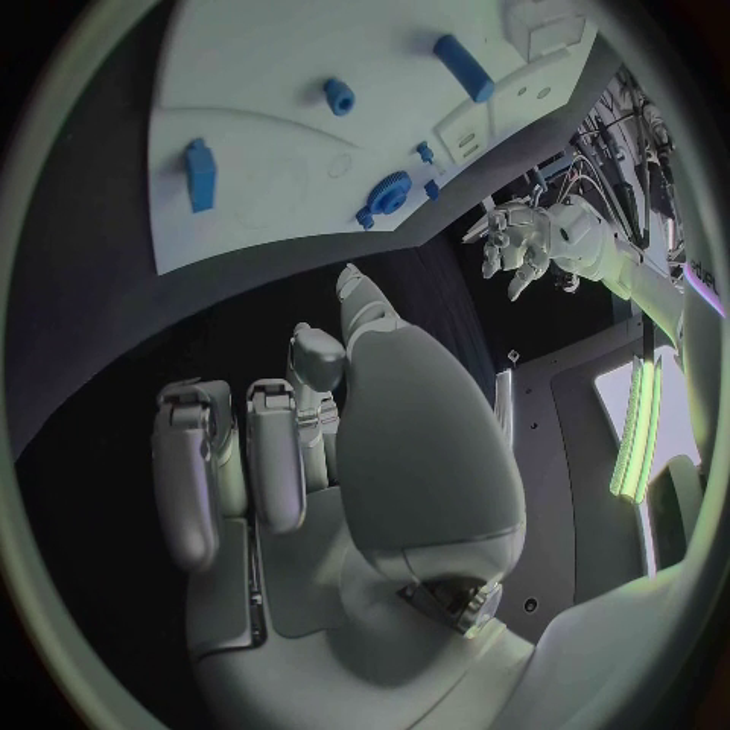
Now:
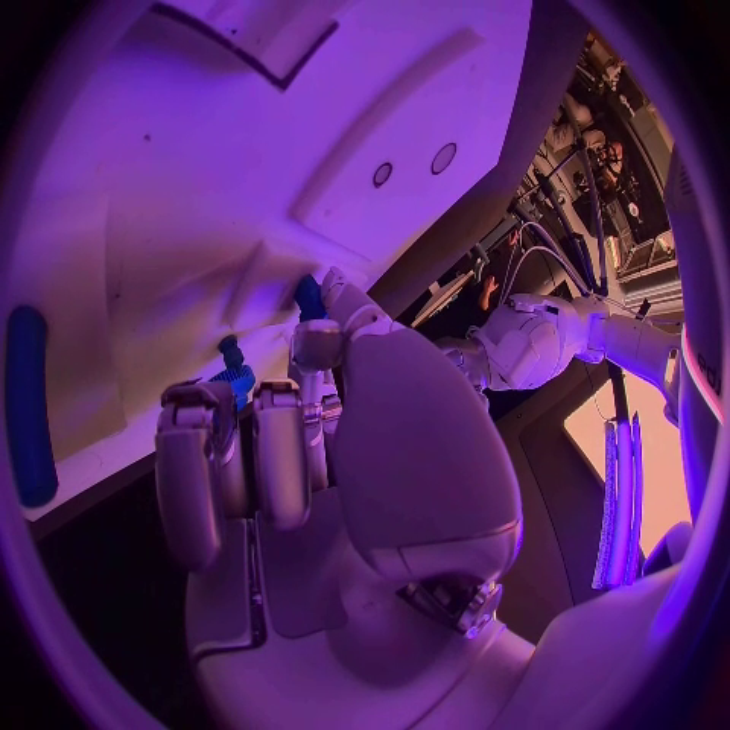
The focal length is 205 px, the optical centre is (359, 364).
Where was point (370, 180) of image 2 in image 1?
[515, 94]
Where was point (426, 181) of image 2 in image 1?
[531, 103]
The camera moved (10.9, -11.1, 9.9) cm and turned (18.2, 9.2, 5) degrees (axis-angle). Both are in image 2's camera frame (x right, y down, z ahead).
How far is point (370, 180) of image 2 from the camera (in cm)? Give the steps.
Same point in image 1: (515, 94)
Lens distortion: too large to triangulate
Depth by eye ≈ 8.3 cm
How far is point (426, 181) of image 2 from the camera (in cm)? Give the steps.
Same point in image 1: (531, 103)
Lens distortion: too large to triangulate
Depth by eye ≈ 11.0 cm
